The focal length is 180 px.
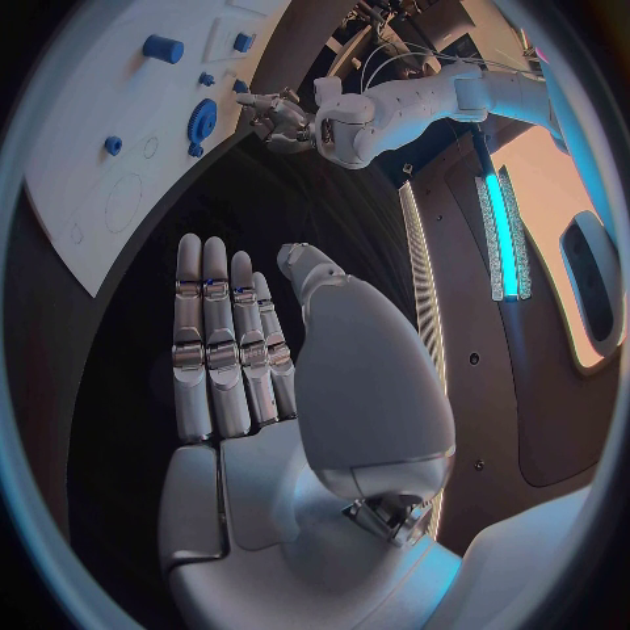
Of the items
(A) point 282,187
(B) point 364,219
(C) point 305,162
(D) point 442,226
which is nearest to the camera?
(A) point 282,187

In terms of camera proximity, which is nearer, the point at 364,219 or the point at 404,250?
the point at 364,219

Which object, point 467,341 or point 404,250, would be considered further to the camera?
point 404,250

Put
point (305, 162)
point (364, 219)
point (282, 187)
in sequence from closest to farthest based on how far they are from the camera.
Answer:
point (282, 187)
point (305, 162)
point (364, 219)

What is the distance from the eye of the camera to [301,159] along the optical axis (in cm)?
101.7

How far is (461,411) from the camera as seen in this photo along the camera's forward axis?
3.049 ft

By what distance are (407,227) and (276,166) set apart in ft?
6.578

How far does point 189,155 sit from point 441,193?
2669 mm

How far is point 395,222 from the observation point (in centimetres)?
189.2

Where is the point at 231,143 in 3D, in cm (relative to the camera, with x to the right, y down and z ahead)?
(-20.4, -35.8, 35.1)

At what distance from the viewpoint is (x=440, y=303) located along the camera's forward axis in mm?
1386

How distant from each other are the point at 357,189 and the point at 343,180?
0.680 feet

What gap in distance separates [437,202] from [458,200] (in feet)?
1.061

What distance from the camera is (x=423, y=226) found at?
1887mm

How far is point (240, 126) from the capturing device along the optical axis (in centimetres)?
32.9

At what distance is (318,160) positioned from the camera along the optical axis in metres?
1.156

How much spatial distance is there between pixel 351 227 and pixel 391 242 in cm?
68.0

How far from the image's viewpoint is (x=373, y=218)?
1.463 meters

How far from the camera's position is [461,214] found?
4.569ft

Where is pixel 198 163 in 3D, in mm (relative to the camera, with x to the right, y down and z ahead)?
(-225, -246, 265)

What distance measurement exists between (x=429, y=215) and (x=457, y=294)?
42.21 inches

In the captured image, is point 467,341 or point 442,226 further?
point 442,226

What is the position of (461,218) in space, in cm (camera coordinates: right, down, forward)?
(163.8, -83.8, 138.7)
